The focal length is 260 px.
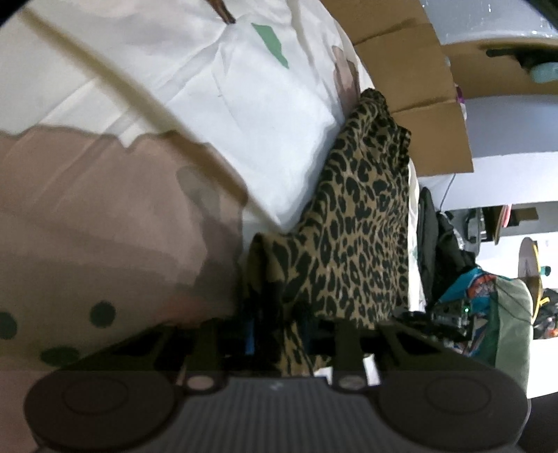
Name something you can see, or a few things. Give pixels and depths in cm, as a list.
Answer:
- white bedsheet [244, 105]: 15.6 cm
- leopard-print garment [359, 251]: 25.6 cm
- cardboard box [412, 84]: 47.8 cm

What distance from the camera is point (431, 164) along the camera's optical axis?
24.34 inches

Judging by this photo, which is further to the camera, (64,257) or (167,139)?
(167,139)

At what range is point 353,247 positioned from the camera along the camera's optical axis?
9.58 inches

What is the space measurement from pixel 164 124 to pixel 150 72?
0.033 metres

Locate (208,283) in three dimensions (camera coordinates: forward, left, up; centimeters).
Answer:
(12.5, 3.6, -2.1)

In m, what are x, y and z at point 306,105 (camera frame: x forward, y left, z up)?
(0.223, -0.026, 0.130)

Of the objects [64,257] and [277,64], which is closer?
[64,257]

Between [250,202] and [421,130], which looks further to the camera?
[421,130]

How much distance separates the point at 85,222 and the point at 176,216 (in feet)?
0.145

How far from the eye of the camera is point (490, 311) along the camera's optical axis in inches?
23.23

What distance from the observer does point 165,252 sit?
0.108 meters

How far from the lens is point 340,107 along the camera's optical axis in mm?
292

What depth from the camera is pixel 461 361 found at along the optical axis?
56 mm

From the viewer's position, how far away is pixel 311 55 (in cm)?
24.5

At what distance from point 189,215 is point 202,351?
70 millimetres

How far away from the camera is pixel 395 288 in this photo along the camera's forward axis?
35.3cm

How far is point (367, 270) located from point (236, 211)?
0.179 m
